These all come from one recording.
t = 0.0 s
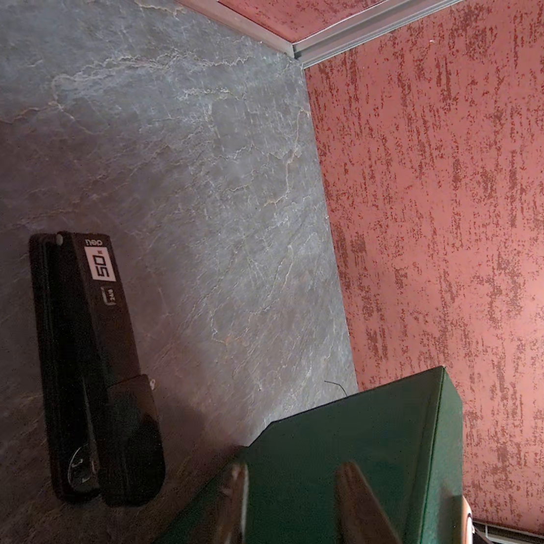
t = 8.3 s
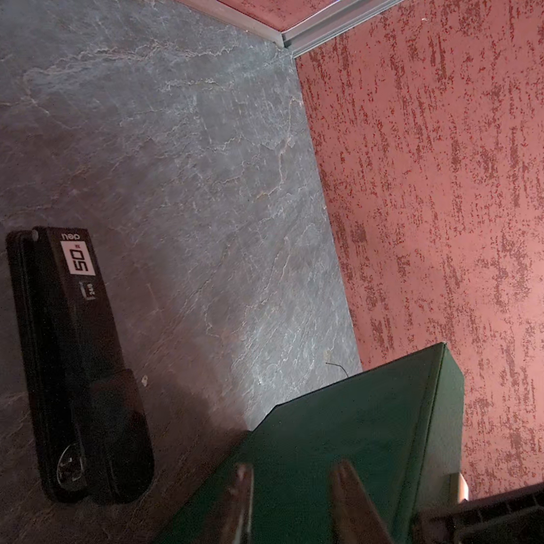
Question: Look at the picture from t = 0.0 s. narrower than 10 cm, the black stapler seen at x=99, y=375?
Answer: Yes

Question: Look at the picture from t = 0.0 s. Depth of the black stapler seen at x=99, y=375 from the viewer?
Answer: 17.6 cm.

